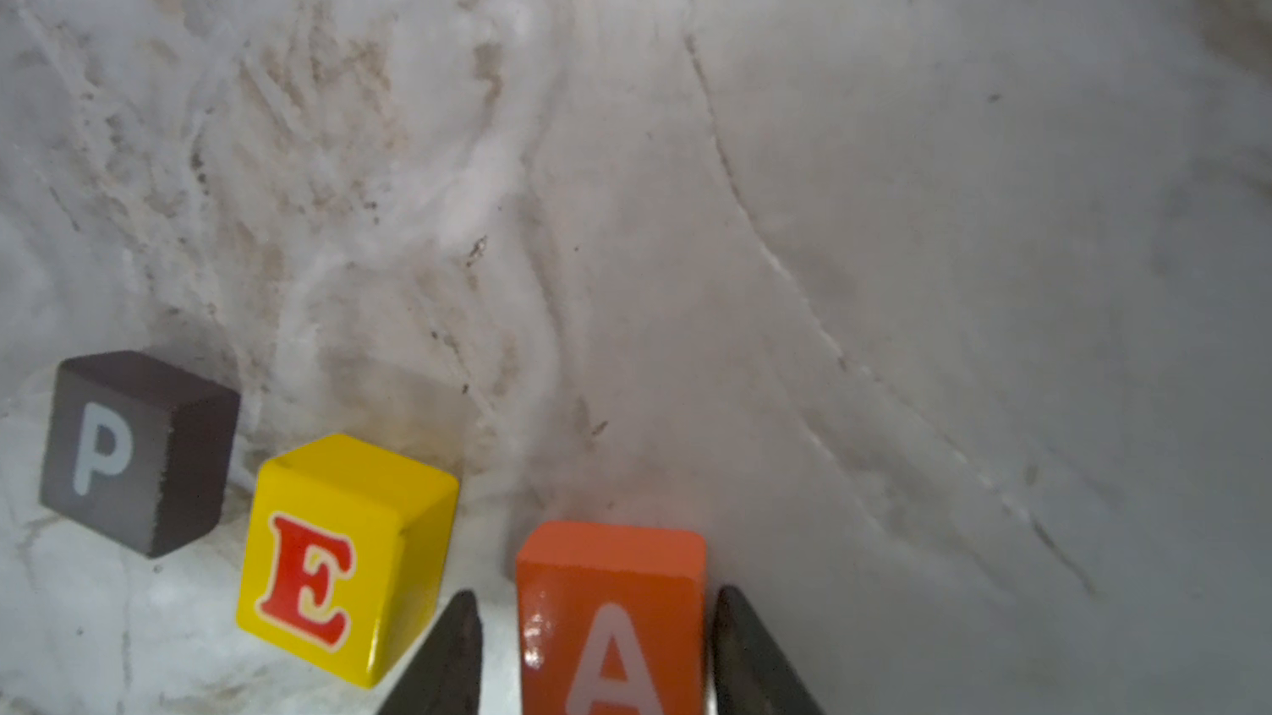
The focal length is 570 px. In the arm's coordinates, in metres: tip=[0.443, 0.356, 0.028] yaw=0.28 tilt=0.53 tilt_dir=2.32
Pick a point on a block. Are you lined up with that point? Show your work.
Block: pixel (611, 647)
Going straight down, the gripper lands at: (601, 620)
Gap right in the image ≈ 0.004 m
Gap up in the image ≈ 0.001 m
Image right, in the arm's axes = (cos(yaw), sin(yaw)) = (cos(0.28), sin(0.28)) = (0.961, 0.276)
Image up, in the arm's axes = (-sin(yaw), cos(yaw)) = (-0.276, 0.961)
Move = gap right × image right + gap up × image up = 0.004 × (0.961, 0.276) + 0.001 × (-0.276, 0.961) = (0.004, 0.002) m
New position = tip + move = (0.443, 0.356) + (0.004, 0.002) = (0.447, 0.358) m
Distance to move = √(0.004² + 0.002²) = 0.004 m
Lined up (within 0.02 m)? 0.004 < 0.02, so yes
